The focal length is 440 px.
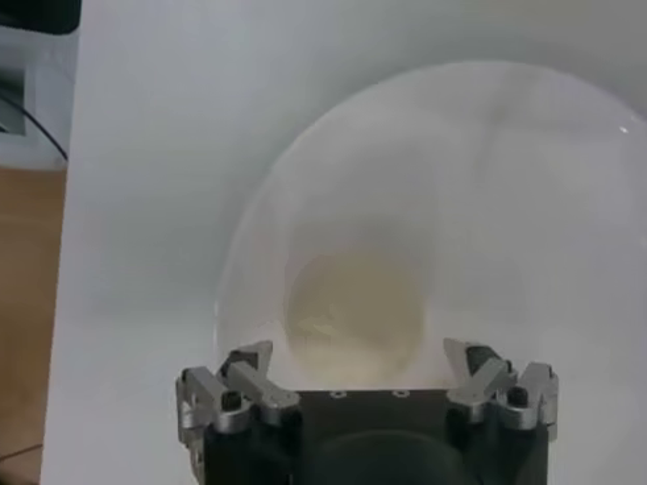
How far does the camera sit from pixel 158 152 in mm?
254

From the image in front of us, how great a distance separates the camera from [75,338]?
256mm

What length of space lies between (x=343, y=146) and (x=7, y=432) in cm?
122.1

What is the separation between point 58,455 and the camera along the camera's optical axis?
0.259 m

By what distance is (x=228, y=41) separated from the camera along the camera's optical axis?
25.3 cm

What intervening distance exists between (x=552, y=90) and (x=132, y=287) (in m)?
0.282

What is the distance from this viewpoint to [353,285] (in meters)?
0.261

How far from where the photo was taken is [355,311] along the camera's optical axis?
26.2 centimetres

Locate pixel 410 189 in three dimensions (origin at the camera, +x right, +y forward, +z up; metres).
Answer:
(0.052, 0.261, 0.032)

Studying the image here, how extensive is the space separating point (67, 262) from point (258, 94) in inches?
5.80

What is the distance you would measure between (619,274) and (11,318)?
122.1 centimetres

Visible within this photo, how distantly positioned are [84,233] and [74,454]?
132 mm

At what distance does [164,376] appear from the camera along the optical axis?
26.0 centimetres

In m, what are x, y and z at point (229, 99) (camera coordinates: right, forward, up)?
(-0.054, 0.255, 0.083)

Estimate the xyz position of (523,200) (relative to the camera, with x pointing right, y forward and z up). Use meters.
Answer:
(0.125, 0.266, 0.026)

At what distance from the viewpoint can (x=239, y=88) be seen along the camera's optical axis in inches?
10.04

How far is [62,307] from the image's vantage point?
255 millimetres

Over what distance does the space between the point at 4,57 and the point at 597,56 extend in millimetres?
859
